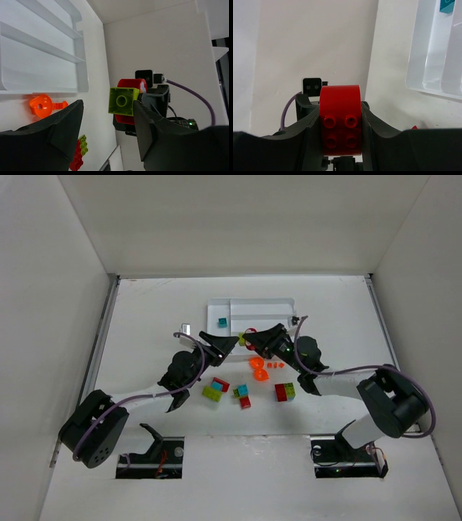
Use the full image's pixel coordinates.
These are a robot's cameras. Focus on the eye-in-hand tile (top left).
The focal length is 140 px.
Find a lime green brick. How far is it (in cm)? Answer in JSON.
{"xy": [123, 101], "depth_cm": 17.3}
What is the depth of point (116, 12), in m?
0.752
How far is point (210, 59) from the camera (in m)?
0.697
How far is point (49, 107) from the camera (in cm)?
29.2
